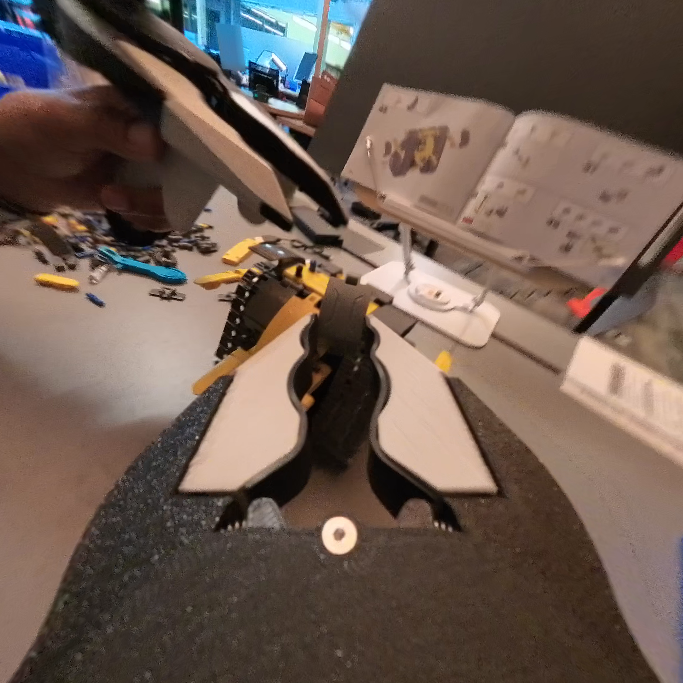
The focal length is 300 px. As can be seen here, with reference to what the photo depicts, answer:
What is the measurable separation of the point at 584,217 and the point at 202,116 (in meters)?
0.360

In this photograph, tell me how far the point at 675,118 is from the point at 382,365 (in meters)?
0.402

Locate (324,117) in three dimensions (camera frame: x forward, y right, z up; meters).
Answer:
(0.458, -0.025, 0.339)

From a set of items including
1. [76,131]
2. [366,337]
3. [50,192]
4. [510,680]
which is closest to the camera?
[510,680]

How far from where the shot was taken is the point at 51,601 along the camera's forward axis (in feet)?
0.504

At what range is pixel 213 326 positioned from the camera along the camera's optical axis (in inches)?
13.41

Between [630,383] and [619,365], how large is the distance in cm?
4.7

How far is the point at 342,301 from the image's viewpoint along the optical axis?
155 mm

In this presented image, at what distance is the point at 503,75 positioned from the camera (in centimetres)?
33.6

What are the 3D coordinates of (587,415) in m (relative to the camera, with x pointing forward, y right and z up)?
(0.366, 0.309, -0.094)

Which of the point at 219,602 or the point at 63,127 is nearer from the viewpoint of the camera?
the point at 219,602

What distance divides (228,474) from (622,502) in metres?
0.383

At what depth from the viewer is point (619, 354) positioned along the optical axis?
0.515 metres

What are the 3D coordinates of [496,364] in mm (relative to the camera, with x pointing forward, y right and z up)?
(412, 218, -32)

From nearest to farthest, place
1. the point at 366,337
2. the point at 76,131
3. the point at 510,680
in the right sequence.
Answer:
the point at 510,680 < the point at 366,337 < the point at 76,131

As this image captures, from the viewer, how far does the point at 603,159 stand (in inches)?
11.57

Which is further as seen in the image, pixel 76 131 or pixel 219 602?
pixel 76 131

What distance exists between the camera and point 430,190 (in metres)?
0.376

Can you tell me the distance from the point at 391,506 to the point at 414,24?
551mm

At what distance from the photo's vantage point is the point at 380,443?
7.3 cm

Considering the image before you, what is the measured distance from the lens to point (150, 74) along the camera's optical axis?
12.3cm

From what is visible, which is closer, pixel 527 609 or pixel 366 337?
pixel 527 609

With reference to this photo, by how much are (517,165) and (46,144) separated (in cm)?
39.4
